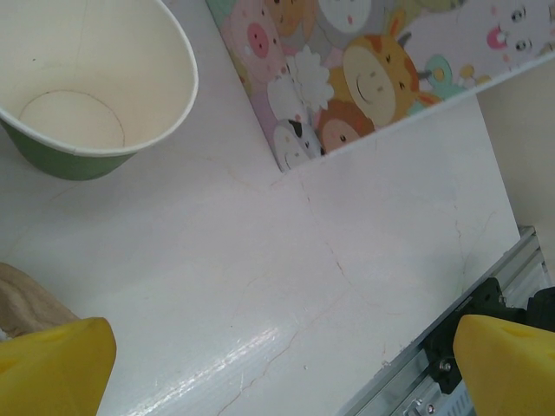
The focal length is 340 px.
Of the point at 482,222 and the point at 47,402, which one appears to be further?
the point at 482,222

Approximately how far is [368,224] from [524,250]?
407 mm

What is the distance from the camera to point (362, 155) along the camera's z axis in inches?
15.38

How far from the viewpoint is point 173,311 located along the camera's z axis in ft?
0.806

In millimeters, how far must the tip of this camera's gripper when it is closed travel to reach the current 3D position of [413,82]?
167

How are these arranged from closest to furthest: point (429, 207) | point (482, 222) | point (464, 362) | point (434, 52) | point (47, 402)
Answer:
point (47, 402) → point (464, 362) → point (434, 52) → point (429, 207) → point (482, 222)

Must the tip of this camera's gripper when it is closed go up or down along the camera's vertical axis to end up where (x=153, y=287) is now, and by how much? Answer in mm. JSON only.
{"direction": "down", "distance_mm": 22}

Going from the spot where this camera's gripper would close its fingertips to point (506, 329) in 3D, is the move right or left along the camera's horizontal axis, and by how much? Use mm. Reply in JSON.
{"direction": "right", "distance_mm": 53}

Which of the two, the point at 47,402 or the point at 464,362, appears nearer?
the point at 47,402

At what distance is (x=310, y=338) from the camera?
1.014ft

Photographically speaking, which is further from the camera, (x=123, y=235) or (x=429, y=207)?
(x=429, y=207)

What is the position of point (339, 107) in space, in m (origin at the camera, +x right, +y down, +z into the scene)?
(0.044, -0.071, 0.242)

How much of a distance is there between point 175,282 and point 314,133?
0.155m

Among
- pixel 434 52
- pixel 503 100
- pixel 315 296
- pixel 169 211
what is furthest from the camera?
pixel 503 100

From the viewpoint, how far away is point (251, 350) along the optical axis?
10.80 inches

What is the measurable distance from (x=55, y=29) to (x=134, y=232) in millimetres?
128

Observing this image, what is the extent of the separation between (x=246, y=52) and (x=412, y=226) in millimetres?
281

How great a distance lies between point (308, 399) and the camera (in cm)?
29.7

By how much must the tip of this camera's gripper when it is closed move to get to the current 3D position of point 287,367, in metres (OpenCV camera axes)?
(0.006, 0.102, 0.197)

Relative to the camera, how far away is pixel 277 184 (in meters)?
0.316

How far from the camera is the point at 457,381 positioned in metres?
0.404

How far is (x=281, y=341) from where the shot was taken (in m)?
0.292

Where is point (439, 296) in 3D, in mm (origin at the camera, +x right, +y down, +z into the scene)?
(205, 114, 431)

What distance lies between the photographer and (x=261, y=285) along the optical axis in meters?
0.290

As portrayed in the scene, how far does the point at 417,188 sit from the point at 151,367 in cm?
36.7

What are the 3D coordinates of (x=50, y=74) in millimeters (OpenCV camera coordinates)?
(-137, -80, 203)

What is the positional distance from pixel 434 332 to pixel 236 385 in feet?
0.872
